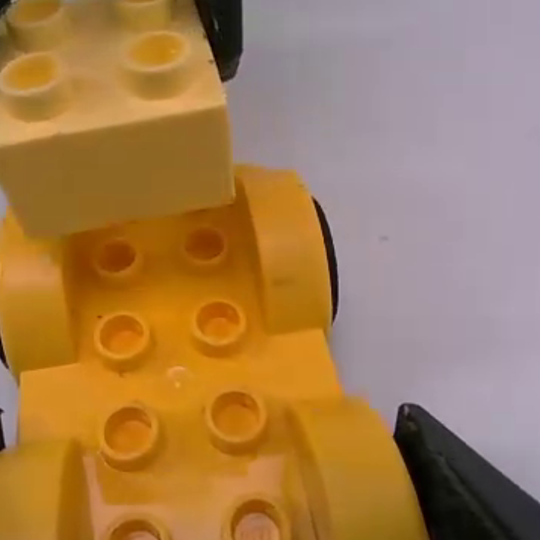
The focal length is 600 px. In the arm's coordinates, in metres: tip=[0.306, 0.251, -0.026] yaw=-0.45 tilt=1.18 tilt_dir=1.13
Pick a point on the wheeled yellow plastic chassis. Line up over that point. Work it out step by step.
Wheeled yellow plastic chassis: at (174, 360)
Where the gripper would land: (205, 442)
Error right in the image ≈ -0.005 m
Error up in the image ≈ 0.010 m
Image right, in the arm's axes = (cos(yaw), sin(yaw)) = (cos(-0.45), sin(-0.45)) = (0.900, -0.435)
Image up, in the arm's axes = (-sin(yaw), cos(yaw)) = (0.435, 0.900)
Move = error right × image right + error up × image up = -0.005 × (0.900, -0.435) + 0.010 × (0.435, 0.900) = (0.000, 0.011) m
Target = tip + move = (0.306, 0.251) + (0.000, 0.011) = (0.306, 0.262) m
Length of the move = √(0.000² + 0.011²) = 0.011 m
Lined up before the move (within 0.02 m)? 0.011 < 0.02, so yes
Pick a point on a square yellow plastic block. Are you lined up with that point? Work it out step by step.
Square yellow plastic block: at (118, 164)
Where the gripper would land: (205, 442)
Error right in the image ≈ -0.010 m
Error up in the image ≈ 0.024 m
Image right, in the arm's axes = (cos(yaw), sin(yaw)) = (cos(-0.45), sin(-0.45)) = (0.900, -0.435)
Image up, in the arm's axes = (-sin(yaw), cos(yaw)) = (0.435, 0.900)
Move = error right × image right + error up × image up = -0.010 × (0.900, -0.435) + 0.024 × (0.435, 0.900) = (0.001, 0.026) m
Target = tip + move = (0.306, 0.251) + (0.001, 0.026) = (0.307, 0.277) m
Length of the move = √(0.001² + 0.026²) = 0.026 m
Lined up (within 0.02 m)? 0.026 ≥ 0.02, so no
